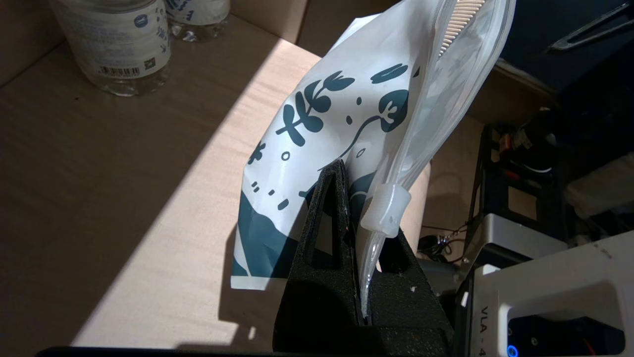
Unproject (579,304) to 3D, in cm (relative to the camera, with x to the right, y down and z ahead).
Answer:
(26.7, 12.3, 32.2)

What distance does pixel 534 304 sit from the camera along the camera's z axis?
0.367m

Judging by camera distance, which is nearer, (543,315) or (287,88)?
(287,88)

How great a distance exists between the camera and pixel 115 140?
0.794 ft

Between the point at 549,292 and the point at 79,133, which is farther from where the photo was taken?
the point at 549,292

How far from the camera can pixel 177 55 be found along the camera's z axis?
0.298 metres

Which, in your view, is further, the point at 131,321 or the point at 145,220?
the point at 145,220

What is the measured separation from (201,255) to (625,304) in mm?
338

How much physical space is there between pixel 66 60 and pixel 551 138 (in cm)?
63.0

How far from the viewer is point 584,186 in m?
1.415

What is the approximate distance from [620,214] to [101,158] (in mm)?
1937

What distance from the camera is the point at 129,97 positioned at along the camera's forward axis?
263 millimetres

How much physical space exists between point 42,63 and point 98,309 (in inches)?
7.84

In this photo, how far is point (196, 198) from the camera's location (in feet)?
0.787

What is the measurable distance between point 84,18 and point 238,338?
0.225m

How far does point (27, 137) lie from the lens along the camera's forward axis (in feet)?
0.737

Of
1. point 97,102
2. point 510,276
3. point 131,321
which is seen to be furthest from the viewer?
point 510,276

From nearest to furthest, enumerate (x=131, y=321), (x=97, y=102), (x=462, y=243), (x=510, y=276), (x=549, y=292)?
(x=131, y=321), (x=97, y=102), (x=549, y=292), (x=510, y=276), (x=462, y=243)

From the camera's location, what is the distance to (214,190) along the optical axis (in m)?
0.247

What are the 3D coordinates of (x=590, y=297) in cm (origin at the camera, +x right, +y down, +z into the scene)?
(26.3, 11.0, 30.5)

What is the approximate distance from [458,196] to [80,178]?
0.557m

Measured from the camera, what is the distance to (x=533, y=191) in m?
0.561

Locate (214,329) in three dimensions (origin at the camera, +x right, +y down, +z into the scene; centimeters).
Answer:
(-6.5, 9.3, 20.2)
